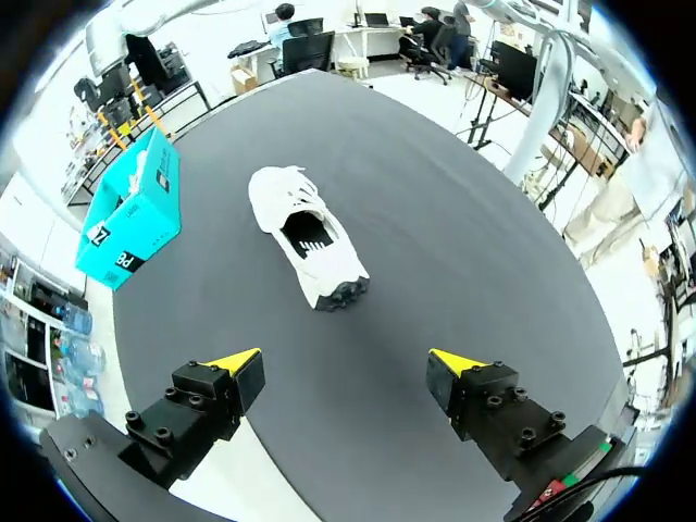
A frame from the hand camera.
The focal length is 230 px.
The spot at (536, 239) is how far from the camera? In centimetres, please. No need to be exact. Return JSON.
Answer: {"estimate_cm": 33}
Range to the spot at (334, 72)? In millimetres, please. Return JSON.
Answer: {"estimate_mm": 2064}
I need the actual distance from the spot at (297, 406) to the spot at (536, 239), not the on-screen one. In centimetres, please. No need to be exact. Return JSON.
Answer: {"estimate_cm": 51}
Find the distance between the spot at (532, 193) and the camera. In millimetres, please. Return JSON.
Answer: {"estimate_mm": 851}
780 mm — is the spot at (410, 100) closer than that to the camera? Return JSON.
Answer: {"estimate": false}
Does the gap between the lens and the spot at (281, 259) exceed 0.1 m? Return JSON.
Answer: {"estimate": true}
